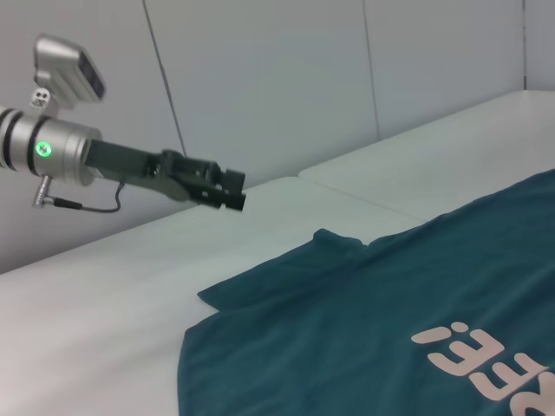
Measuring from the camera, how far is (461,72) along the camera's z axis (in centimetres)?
108.5

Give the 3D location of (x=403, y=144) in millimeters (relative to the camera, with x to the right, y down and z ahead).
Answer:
(224, -123, 975)

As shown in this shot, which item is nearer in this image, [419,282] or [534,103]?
[419,282]

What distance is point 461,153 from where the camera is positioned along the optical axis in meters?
0.86

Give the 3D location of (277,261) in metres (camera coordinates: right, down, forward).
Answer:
(-0.006, 0.061, 0.631)

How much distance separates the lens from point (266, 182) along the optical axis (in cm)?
95.4

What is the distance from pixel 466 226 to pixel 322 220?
0.20 metres

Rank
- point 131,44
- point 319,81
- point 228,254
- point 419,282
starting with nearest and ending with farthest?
point 419,282, point 228,254, point 131,44, point 319,81

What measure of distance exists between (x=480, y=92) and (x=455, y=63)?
3.88 inches

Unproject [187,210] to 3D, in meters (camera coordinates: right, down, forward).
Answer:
(-0.160, 0.000, 0.888)

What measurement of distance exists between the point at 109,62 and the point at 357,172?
0.43 metres

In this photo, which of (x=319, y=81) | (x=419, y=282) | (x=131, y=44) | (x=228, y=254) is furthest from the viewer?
(x=319, y=81)

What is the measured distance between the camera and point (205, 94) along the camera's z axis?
86.8 cm

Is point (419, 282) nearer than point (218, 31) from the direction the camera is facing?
Yes

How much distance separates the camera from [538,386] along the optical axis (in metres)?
0.36

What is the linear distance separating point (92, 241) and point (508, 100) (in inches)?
34.10

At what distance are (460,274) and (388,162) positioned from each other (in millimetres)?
408

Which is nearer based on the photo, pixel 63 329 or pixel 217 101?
pixel 63 329

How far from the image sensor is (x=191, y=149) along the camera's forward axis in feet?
2.90

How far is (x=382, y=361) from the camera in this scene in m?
0.42

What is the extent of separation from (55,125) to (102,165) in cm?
5.3

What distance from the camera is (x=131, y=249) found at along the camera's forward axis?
77.0 centimetres

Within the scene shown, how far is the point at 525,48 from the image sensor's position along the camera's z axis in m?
1.13
